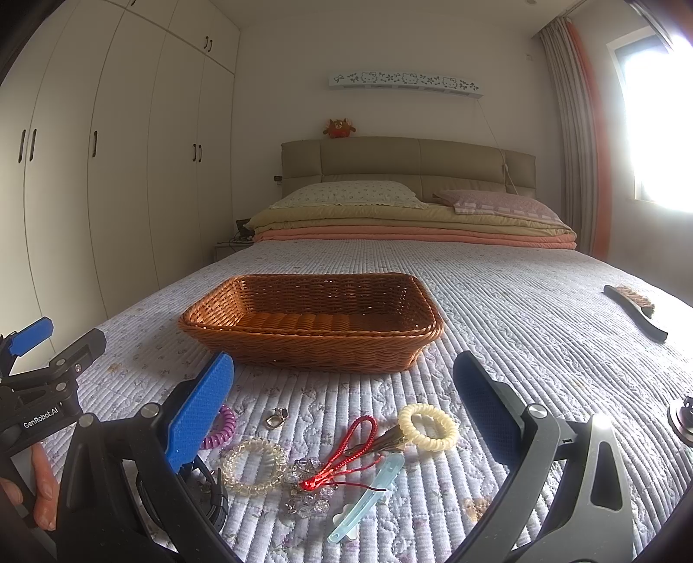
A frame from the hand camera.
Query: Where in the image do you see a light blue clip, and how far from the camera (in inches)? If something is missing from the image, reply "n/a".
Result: column 366, row 498, 5 inches
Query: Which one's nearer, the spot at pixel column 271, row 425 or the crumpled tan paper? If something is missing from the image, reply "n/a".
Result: n/a
